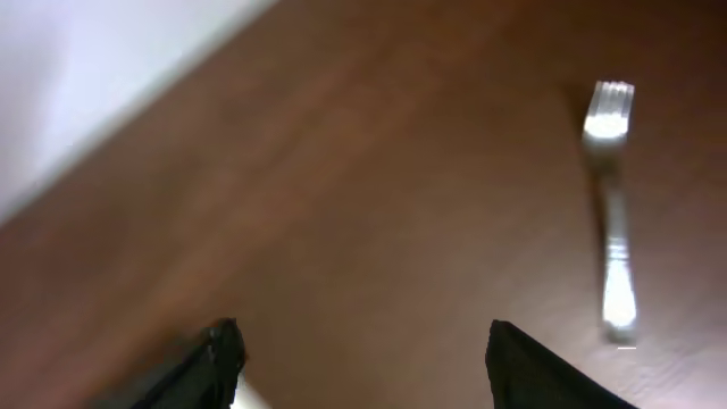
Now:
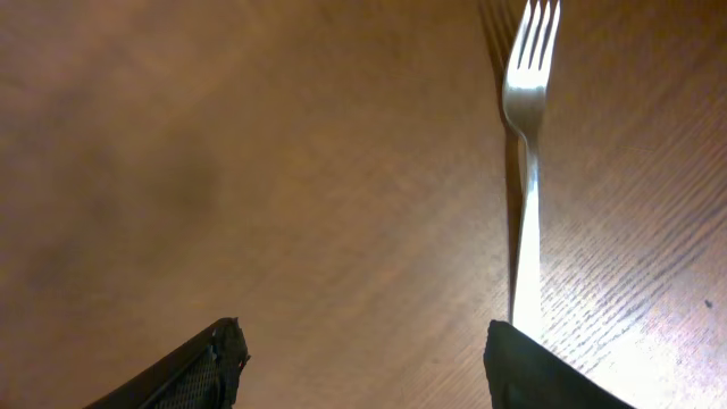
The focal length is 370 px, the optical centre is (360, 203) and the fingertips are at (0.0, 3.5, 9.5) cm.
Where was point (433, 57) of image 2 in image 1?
[529, 124]
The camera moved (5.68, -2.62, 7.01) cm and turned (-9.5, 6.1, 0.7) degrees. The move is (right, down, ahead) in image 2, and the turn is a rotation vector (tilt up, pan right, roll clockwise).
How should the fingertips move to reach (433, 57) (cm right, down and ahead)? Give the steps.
Match in image 1: (529, 124)
Lens distortion: small
Corrected for the turn = (529, 124) rotated by (9.5, -6.1, -0.7) degrees = (489, 60)
Disparity in x = 489 − 433 = 56 px
Pixels from centre = 489 − 360 = 129 px
Depth = (focal length × move right − pixels from centre × move ahead) ÷ disparity = (370 × 5.68 − 129 × 7.01) ÷ 56 = (2101.6 − 904.29) ÷ 56 = 1197.31 ÷ 56 = 21.4 cm
Right of the camera = (x − centre x) × depth ÷ focal length = (433 − 360) × 21.4 ÷ 370 = 4.2 cm
Down from the camera = (y − centre y) × depth ÷ focal length = (57 − 203) × 21.4 ÷ 370 = -8.4 cm
Offset = (right, down, depth) − fingertips = (4.2, -8.4, 21.4) − (0.0, 3.5, 9.5) = (4.2, -11.9, 11.9) cm
Between the fingers? no
